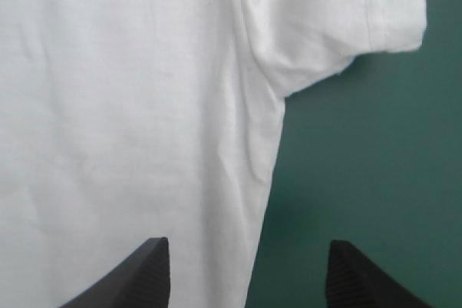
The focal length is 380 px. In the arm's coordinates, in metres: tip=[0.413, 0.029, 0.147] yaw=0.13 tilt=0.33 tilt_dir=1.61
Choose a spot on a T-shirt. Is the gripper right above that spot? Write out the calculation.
T-shirt: at (115, 115)
Going straight down, the gripper lands at: (242, 225)
Gap right in the image: about -0.063 m
Gap up in the image: about 0.054 m
Image right, in the arm's axes = (cos(yaw), sin(yaw)) = (cos(0.13), sin(0.13)) = (0.992, 0.130)
Image up, in the arm's axes = (-sin(yaw), cos(yaw)) = (-0.130, 0.992)
Move = gap right * image right + gap up * image up = -0.063 * (0.992, 0.130) + 0.054 * (-0.130, 0.992) = (-0.070, 0.045) m
Target = tip + move = (0.413, 0.029) + (-0.070, 0.045) = (0.343, 0.074) m
Length of the move = sqrt((-0.070)^2 + 0.045^2) = 0.083 m
Lined up (within 0.02 m)? 0.083 >= 0.02, so no
